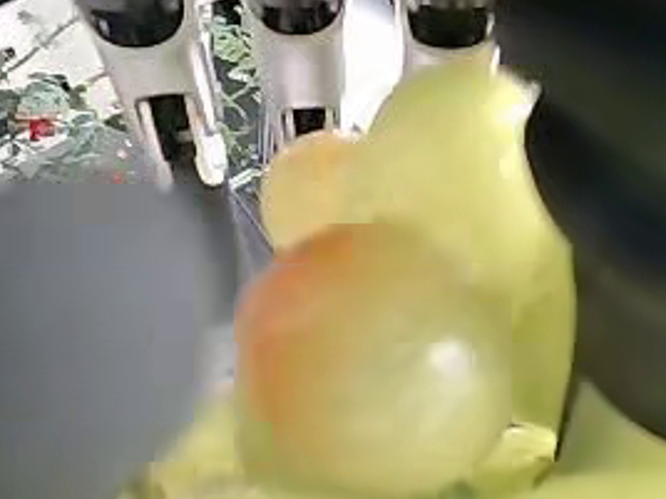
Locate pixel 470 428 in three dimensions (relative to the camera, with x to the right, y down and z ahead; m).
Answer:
(0.014, 0.018, 0.078)

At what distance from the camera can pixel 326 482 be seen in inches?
3.21

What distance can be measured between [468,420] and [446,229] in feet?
0.074

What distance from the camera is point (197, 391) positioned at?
0.304 feet

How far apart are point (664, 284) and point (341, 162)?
0.061 meters

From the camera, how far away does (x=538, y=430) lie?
3.18 inches

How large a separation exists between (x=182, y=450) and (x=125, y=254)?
2.3 centimetres

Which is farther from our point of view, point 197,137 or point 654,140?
point 197,137

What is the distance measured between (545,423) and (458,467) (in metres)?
0.011

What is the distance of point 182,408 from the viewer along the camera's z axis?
9.2 cm

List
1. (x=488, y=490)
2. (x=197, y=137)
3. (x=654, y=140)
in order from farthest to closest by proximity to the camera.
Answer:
(x=197, y=137) → (x=488, y=490) → (x=654, y=140)

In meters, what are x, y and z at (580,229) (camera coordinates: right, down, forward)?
(0.020, -0.002, 0.062)

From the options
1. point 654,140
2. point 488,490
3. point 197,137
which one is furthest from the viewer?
point 197,137

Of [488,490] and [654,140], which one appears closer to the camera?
[654,140]

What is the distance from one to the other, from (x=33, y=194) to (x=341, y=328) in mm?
35

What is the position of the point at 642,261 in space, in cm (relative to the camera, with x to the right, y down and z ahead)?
(2.3, 0.1, 5.8)

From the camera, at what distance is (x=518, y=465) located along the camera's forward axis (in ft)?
0.267

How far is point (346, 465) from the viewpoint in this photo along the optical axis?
0.261ft

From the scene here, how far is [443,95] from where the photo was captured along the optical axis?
0.100 meters

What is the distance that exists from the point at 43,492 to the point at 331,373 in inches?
1.37

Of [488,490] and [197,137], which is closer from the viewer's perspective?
[488,490]

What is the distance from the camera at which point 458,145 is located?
94 millimetres

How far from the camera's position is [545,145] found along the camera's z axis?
6.5cm
